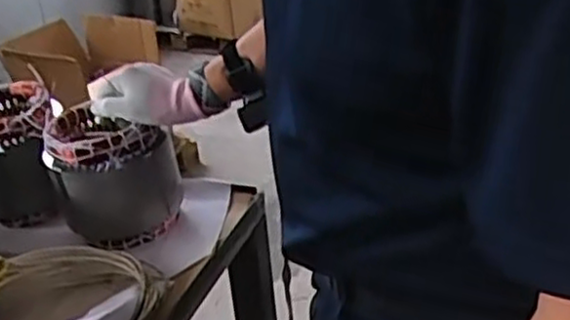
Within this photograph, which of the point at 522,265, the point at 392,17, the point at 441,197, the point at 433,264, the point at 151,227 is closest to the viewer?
the point at 522,265

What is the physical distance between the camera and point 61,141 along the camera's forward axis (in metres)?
0.926

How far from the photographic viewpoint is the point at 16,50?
2707 millimetres

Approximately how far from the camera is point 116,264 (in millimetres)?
917

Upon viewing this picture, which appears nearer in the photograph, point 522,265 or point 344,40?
point 522,265

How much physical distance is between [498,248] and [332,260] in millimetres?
230

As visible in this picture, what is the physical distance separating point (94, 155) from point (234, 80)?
0.644 ft

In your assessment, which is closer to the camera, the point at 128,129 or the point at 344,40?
the point at 344,40

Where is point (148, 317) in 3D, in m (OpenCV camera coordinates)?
(-0.151, 0.175, 0.820)

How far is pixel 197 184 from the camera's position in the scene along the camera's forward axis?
3.646 ft

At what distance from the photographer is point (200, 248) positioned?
0.984 metres

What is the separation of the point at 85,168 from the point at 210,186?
0.222 m

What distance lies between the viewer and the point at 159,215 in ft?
3.339

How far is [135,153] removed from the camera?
93.8 cm

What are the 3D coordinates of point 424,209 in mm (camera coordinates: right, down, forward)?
(95, 34, 496)

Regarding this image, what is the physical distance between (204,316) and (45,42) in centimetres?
121.4

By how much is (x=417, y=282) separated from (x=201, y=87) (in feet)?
1.505

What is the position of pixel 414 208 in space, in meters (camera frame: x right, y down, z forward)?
(0.089, 0.033, 0.498)

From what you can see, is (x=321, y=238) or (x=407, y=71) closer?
(x=407, y=71)

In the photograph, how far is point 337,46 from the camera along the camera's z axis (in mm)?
440

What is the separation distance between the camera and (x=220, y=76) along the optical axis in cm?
92.1

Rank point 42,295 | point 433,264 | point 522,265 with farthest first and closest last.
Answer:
1. point 42,295
2. point 433,264
3. point 522,265

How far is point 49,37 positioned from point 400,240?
2462 millimetres
